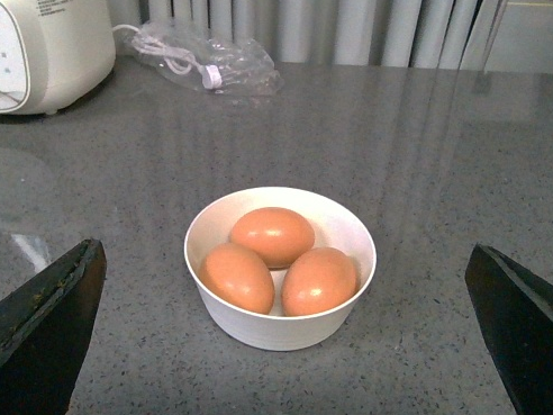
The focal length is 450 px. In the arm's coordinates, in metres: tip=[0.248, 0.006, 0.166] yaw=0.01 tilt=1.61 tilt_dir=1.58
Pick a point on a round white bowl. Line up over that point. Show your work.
Round white bowl: pixel (219, 314)
Where the gripper would land: below the picture
Offset right in the picture ≈ -0.024 m
Offset up in the picture ≈ 0.106 m
Picture right, in the arm's axes = (cos(yaw), sin(yaw)) = (cos(0.01), sin(0.01)) = (1.000, 0.010)
Picture up, in the arm's axes = (-sin(yaw), cos(yaw)) = (-0.010, 1.000)
Move = offset right · picture right + offset up · picture up = -0.024 · (1.000, 0.010) + 0.106 · (-0.010, 1.000) = (-0.025, 0.106) m
Goal = tip + move = (0.248, 0.006) + (-0.025, 0.106) = (0.223, 0.112) m
Distance to move = √((-0.025)² + 0.106²) = 0.109 m
Already lined up (within 0.02 m)? 0.109 ≥ 0.02, so no
